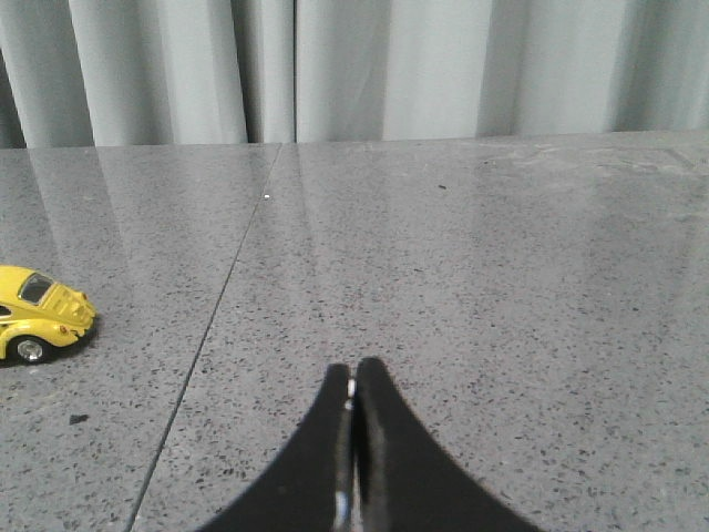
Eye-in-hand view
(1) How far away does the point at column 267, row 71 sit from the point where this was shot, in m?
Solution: 0.649 metres.
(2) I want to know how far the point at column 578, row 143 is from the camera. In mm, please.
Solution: 651 millimetres.
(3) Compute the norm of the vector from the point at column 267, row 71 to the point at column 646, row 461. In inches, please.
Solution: 22.4 inches.
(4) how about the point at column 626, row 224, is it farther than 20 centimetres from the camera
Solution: Yep.
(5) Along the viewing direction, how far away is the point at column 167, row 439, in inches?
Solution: 8.9 inches.
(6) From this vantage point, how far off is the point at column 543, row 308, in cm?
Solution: 31.3 centimetres.
